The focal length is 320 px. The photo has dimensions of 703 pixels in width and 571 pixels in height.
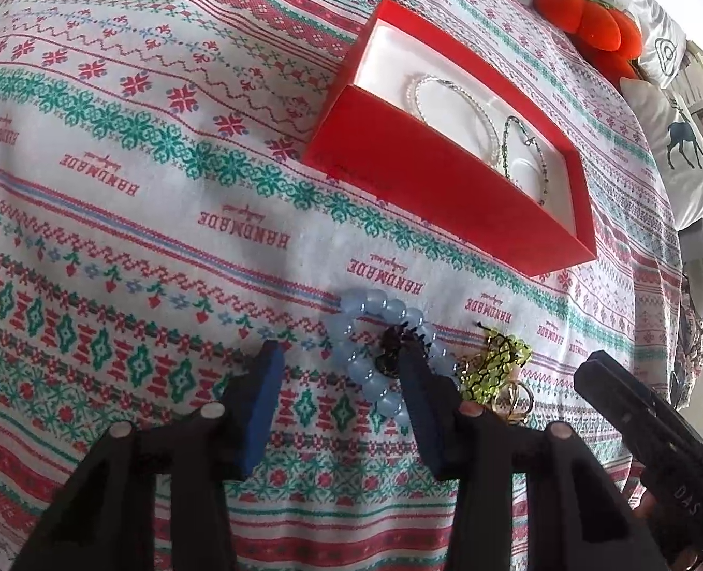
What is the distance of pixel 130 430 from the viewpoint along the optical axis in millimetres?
63

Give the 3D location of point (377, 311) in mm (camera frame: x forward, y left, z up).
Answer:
(144, -12, -12)

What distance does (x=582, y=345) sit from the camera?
0.748ft

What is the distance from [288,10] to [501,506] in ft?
0.838

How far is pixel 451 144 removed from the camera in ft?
0.357

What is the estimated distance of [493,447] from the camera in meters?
0.065

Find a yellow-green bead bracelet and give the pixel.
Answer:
(498, 364)

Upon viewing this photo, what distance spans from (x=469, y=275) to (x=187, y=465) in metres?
0.158

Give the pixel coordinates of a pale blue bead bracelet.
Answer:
(360, 370)

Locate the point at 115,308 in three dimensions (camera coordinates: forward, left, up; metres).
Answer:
(0.093, 0.086, -0.010)

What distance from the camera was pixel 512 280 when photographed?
0.182m

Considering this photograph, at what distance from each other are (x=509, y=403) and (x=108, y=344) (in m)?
0.209

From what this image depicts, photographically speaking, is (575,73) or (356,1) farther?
(575,73)

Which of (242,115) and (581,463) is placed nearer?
(581,463)

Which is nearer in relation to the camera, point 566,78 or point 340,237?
point 340,237

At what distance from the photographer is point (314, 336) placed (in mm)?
130

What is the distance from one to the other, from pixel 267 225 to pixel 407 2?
9.02 inches

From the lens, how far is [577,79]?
307 millimetres

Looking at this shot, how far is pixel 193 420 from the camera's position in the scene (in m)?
0.072

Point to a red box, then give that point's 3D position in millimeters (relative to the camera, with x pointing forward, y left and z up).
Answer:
(435,172), at (128, -36, 48)
